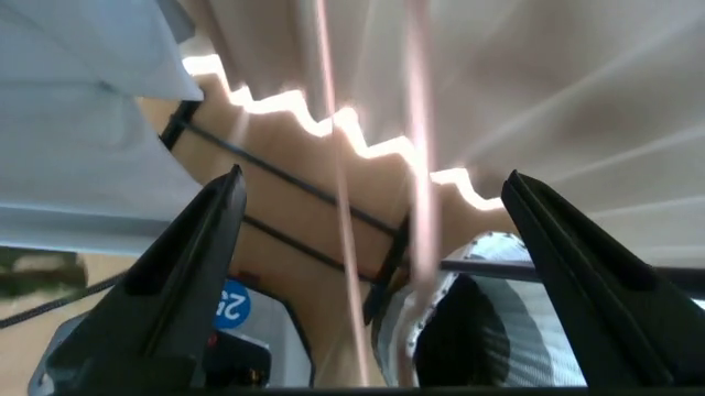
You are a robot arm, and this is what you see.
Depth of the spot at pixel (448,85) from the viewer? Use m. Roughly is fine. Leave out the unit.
0.68
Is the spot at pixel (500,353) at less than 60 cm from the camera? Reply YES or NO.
NO
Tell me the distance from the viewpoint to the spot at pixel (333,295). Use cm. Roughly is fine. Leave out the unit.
97
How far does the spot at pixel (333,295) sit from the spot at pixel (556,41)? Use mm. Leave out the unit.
756
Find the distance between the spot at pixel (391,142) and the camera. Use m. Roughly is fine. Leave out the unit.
1.01
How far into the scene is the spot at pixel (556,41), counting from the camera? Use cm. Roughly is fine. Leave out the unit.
48
